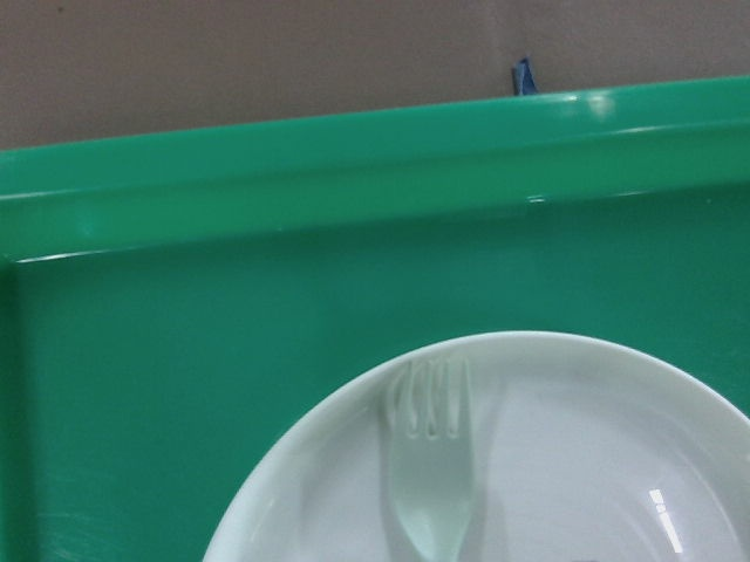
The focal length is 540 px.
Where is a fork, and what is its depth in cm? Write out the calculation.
Position in the image: (431, 468)
Edges: (382, 460), (472, 458)
Apparent size = sqrt((472 - 382)^2 + (460 - 458)^2) = 90 px
True size ≈ 2.7 cm
Distance from the camera = focal length * true size / apparent size = 540 * 2.7 / 90 = 16.2 cm
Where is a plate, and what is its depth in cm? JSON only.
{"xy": [586, 445], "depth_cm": 16.5}
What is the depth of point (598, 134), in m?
0.148
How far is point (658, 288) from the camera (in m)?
0.178
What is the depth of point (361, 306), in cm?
17.3
